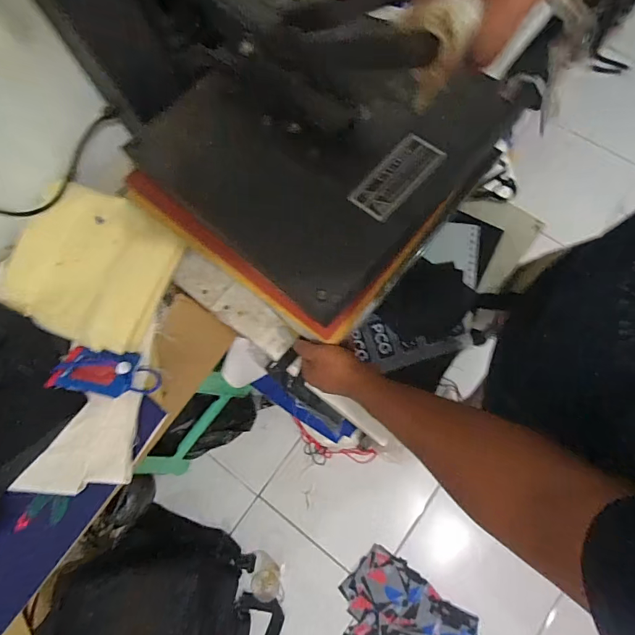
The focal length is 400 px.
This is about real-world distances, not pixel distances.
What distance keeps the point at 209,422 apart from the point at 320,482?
1.196ft

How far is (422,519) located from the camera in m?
1.154

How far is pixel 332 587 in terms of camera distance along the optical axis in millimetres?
1081

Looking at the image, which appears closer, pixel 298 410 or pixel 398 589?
pixel 298 410

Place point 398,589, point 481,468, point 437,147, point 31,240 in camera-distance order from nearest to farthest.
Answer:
point 481,468, point 437,147, point 31,240, point 398,589

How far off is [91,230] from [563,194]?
1.497 m

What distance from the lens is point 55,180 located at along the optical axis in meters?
0.687

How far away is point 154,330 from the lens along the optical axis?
64.7cm

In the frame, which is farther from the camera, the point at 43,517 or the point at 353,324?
the point at 43,517

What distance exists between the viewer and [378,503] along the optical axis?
3.813 ft

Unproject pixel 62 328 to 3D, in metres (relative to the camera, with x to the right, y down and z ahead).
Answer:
(-0.420, 0.018, 0.664)

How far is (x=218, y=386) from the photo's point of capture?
1075 millimetres

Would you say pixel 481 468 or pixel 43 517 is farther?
pixel 43 517

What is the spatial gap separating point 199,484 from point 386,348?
809 mm

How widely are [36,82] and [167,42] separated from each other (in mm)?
205

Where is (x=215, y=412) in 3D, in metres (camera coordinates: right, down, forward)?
(-0.285, 0.266, 1.124)

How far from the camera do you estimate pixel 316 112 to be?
50.2 centimetres

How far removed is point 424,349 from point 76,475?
55.5cm

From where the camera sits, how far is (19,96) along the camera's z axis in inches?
23.50

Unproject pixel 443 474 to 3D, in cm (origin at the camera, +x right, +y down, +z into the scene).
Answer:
(11.1, 13.8, 35.3)

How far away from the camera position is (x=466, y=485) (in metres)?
0.339

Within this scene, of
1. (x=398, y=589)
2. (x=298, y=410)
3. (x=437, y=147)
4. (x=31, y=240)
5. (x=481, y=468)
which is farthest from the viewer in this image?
(x=398, y=589)

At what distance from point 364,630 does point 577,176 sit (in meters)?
1.572
